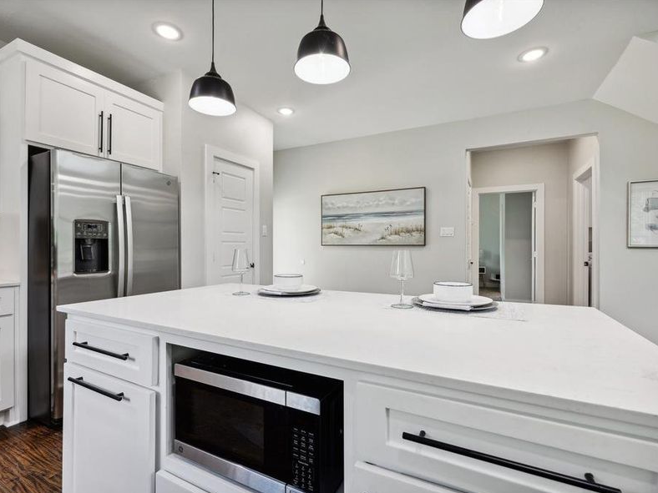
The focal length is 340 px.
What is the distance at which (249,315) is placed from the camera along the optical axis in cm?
116

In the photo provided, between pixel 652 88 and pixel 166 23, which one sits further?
pixel 652 88

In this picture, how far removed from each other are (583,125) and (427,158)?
157 centimetres

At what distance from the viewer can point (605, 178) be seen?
335cm

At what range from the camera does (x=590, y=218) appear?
4.20 metres

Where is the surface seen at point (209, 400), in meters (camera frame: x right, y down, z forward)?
(-0.36, 0.46, 0.99)

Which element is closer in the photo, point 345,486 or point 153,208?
point 345,486

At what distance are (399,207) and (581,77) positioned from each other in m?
2.14

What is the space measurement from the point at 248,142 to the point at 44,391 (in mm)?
2759

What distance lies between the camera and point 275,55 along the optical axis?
264 centimetres

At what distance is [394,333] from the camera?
3.09 feet

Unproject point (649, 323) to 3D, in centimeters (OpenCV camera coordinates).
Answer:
(301, 73, 325)

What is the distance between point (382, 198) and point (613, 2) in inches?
109

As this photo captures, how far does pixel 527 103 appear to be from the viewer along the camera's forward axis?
3570mm

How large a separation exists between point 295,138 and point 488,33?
143 inches

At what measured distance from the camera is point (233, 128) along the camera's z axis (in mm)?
3430

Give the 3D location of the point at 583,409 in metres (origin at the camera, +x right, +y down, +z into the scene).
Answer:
(0.40, 0.26, 0.55)

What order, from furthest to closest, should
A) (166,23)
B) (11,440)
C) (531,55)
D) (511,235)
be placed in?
(511,235)
(531,55)
(166,23)
(11,440)

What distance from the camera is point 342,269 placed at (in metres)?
4.81

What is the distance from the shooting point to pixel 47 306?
6.50ft

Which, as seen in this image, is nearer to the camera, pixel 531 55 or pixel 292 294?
pixel 292 294

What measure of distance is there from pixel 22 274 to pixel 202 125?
1.80 m

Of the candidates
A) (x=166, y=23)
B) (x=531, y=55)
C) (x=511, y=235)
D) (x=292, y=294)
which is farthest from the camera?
(x=511, y=235)
